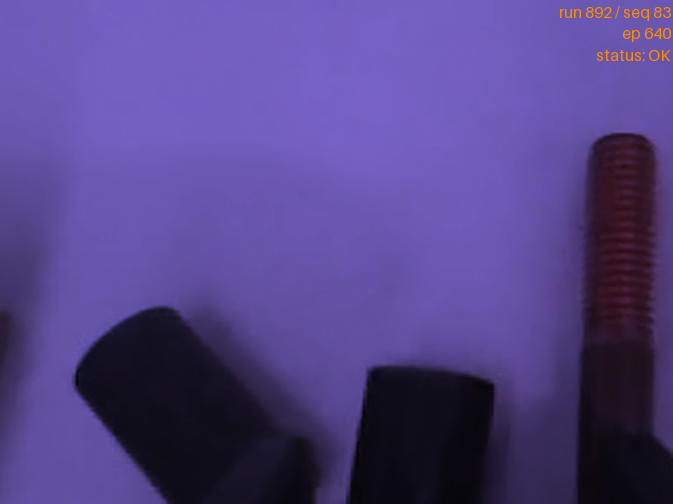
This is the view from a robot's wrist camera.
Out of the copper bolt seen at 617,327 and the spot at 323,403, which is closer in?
the copper bolt seen at 617,327
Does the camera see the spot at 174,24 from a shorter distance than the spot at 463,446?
nope
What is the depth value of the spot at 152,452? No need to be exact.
6 inches
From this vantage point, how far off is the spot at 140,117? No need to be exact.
7 inches
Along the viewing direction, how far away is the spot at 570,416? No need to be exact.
6 inches
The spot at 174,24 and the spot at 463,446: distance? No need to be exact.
4 inches
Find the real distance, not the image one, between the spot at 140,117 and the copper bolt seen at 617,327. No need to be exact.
4 inches
